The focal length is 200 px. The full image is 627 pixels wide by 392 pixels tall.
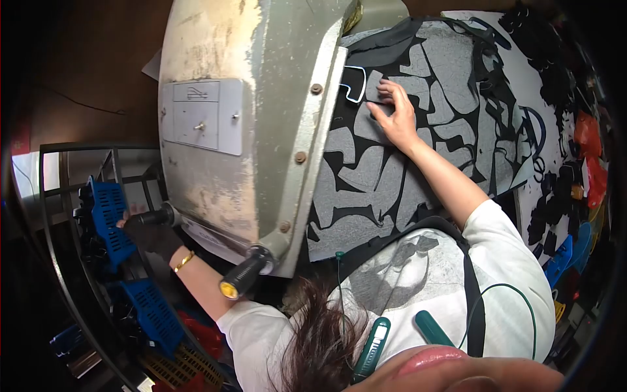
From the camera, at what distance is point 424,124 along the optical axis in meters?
0.38

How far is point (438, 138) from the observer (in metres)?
0.38

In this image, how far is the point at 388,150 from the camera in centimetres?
40.6

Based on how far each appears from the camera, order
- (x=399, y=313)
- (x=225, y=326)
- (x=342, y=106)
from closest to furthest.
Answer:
(x=399, y=313) → (x=225, y=326) → (x=342, y=106)

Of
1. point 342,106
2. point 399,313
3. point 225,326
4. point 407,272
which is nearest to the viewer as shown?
point 399,313

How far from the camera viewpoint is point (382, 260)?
263mm

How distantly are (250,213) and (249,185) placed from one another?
1.97 inches

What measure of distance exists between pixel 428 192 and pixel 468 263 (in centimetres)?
23.9

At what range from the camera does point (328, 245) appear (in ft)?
1.51

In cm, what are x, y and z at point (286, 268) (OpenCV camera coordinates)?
(-6.4, 16.1, 42.4)

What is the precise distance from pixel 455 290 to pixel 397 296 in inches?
2.74

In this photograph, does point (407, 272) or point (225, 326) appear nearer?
point (407, 272)

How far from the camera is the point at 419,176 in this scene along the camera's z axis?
0.40 m

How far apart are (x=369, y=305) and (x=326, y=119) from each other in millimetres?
321

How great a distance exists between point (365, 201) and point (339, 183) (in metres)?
0.07

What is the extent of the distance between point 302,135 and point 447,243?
291mm

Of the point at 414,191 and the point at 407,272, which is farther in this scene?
the point at 414,191

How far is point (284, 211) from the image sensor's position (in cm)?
37.5

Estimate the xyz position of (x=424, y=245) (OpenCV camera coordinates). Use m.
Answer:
(0.149, 0.068, 0.240)

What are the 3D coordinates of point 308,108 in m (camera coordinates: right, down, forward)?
(-0.013, -0.156, 0.337)

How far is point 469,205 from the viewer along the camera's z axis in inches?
10.88

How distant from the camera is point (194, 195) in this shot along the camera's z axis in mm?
319
